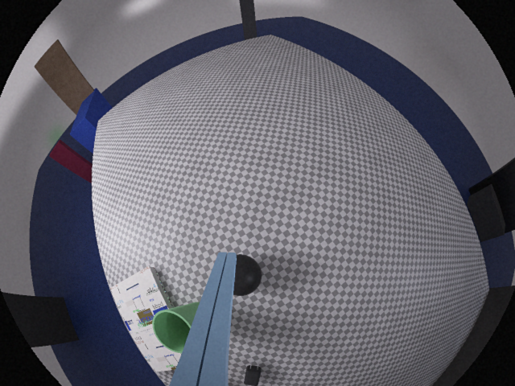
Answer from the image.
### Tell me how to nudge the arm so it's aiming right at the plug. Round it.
right: 0 inches; down: 12 inches

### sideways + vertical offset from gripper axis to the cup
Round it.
left: 5 inches; down: 8 inches

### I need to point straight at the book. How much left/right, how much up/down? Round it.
left: 9 inches; down: 10 inches

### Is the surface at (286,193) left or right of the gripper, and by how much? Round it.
right: 3 inches

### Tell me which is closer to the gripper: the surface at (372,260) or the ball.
the ball

